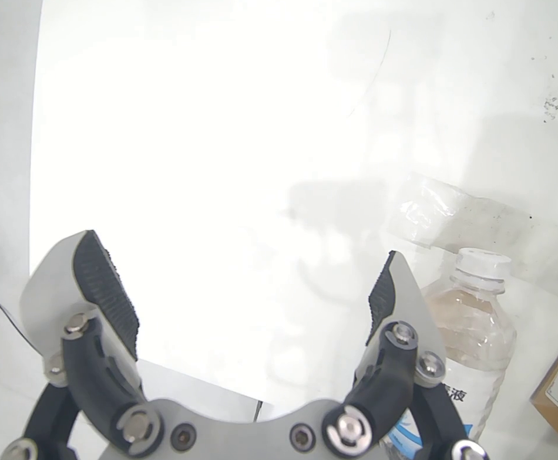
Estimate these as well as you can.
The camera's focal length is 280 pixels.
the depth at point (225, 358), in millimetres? 266 mm.
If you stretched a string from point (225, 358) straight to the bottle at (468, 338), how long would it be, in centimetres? 19.9 cm.
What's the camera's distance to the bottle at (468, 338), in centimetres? 18.2 cm.
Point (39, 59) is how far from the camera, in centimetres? 21.6 cm.
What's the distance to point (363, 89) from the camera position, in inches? 8.2 in.
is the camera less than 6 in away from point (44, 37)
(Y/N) N.
